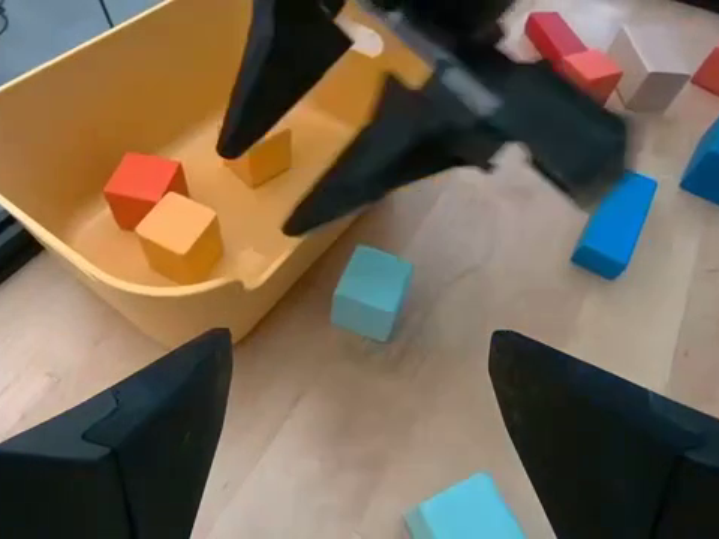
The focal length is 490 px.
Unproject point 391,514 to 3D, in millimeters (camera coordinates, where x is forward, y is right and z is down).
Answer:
(194, 12, 98)

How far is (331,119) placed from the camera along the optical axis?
315 mm

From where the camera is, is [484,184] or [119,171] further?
[484,184]

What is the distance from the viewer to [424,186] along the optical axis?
0.984ft

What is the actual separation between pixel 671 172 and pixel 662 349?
0.14m

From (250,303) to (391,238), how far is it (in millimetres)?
105

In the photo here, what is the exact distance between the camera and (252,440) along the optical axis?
0.20 m

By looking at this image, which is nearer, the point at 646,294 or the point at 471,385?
the point at 471,385

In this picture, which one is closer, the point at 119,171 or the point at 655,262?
the point at 119,171

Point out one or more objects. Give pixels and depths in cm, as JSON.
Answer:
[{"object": "light-blue cube", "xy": [369, 292], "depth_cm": 21.6}]

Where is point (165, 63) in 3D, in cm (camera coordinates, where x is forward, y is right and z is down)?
(25.7, -10.6, -11.3)

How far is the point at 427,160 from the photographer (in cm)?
18.1

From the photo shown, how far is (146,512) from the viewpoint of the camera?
0.06 m

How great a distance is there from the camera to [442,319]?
24.8 cm

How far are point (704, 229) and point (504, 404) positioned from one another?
0.887 feet

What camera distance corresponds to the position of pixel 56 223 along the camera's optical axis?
23.2 centimetres

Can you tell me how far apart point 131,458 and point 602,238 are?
268 millimetres

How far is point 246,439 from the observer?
0.666 feet
